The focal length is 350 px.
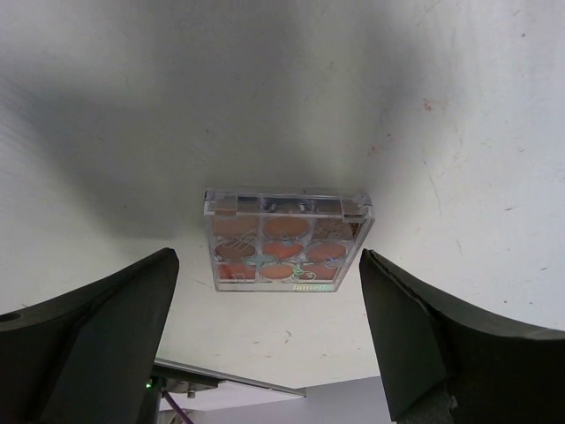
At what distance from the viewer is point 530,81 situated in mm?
97

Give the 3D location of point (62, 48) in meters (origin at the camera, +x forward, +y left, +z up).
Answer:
(0.084, 0.054, 0.042)

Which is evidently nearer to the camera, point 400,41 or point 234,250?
point 400,41

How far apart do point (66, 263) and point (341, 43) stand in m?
0.167

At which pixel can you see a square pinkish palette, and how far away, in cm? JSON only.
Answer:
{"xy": [283, 238], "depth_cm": 15.0}

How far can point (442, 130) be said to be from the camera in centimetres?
11.1

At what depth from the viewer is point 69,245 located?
0.524 ft

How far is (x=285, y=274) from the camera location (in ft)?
0.583

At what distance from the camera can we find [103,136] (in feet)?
0.353

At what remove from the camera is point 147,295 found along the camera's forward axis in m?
0.117

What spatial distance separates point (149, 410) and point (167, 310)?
10.47 inches

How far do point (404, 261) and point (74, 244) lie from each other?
16.5cm

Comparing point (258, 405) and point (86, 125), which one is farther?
point (258, 405)

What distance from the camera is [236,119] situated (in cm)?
10.4

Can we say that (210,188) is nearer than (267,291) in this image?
Yes

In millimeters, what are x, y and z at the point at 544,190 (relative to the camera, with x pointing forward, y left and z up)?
(139, -106, 11)

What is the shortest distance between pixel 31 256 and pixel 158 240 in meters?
0.067

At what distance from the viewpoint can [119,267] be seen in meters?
0.180
